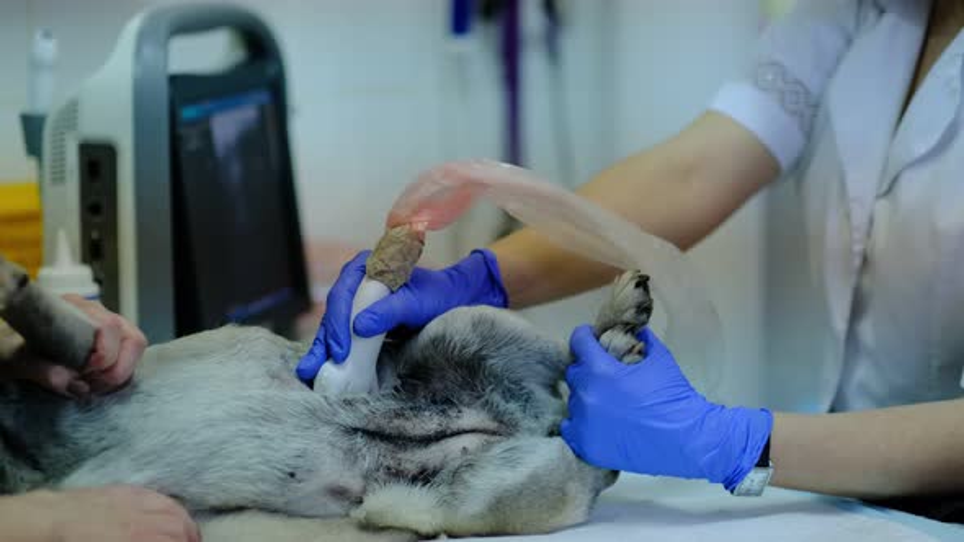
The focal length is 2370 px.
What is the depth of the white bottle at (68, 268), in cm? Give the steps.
Endpoints: (62, 228), (62, 294)
True size ≈ 5.6 cm
Apparent size = 294 − 228 = 66 px
Distance from the camera = focal length × true size / apparent size = 2370 × 5.6 / 66 = 201.1 cm
